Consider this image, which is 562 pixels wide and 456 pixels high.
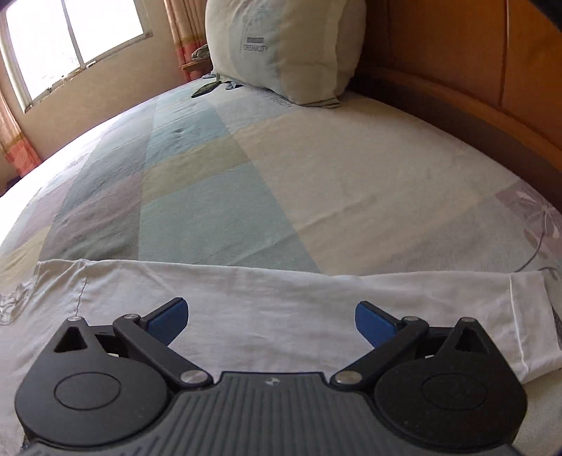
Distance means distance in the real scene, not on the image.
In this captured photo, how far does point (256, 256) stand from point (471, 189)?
245mm

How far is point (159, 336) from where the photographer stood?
0.097 meters

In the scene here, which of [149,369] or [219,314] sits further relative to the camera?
[219,314]

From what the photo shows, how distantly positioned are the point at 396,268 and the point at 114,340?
0.190 m

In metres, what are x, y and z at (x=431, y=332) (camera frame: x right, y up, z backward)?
(0.057, -0.033, -0.077)

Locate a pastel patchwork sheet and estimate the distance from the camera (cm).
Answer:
(218, 182), 33.0 cm

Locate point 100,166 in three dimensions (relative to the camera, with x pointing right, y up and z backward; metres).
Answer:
(-0.421, 0.183, -0.519)

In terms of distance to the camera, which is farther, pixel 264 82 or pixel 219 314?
pixel 264 82

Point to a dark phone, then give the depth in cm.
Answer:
[206,89], 81.0 cm

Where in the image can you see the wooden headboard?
(474, 70)

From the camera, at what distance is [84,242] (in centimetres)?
31.4

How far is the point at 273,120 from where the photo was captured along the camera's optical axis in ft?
1.431

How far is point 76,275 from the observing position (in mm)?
263

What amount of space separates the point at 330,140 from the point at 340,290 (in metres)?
0.242

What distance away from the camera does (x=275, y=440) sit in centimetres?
3.8

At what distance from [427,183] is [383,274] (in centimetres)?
13.5

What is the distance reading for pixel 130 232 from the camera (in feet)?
0.992

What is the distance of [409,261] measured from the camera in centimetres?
18.9

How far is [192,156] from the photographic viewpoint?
404mm

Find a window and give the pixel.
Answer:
(70,42)

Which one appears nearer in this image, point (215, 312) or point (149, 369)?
point (149, 369)
